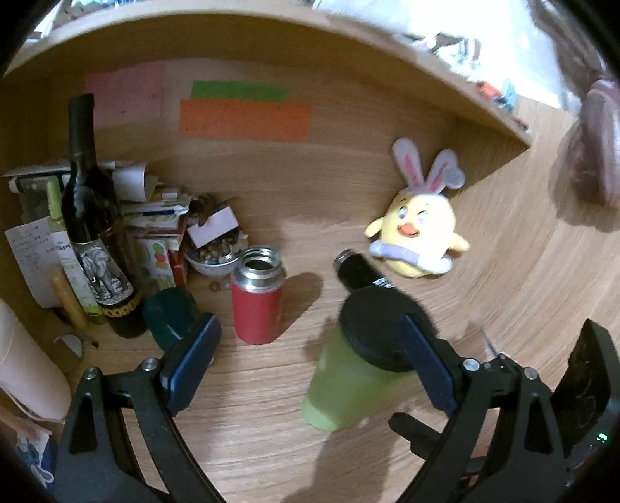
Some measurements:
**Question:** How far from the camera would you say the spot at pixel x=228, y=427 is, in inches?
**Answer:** Around 7.6 inches.

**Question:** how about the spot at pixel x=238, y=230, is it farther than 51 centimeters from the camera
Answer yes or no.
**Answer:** No

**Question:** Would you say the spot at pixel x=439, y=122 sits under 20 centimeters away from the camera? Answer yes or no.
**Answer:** No

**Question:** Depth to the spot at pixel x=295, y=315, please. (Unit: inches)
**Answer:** Depth: 13.7 inches.

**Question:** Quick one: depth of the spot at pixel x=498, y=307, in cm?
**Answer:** About 34.1 centimeters from the camera.

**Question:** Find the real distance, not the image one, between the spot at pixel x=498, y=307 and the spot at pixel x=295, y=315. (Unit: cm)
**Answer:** 38.5 centimeters

